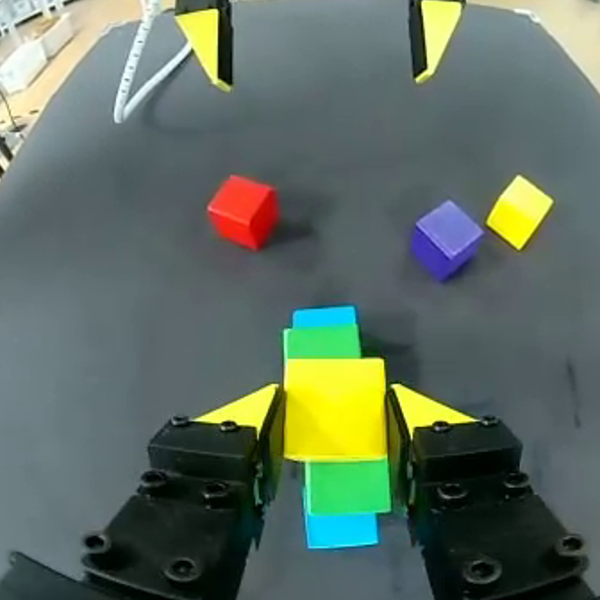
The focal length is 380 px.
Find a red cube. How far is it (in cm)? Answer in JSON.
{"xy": [243, 208], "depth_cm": 21.4}
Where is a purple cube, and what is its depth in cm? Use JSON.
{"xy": [447, 238], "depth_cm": 20.7}
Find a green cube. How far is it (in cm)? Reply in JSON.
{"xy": [324, 341], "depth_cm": 14.2}
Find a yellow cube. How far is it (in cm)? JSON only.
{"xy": [522, 208], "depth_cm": 22.0}
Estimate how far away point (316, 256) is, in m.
0.232
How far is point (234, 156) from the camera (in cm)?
27.5
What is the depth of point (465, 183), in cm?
26.7
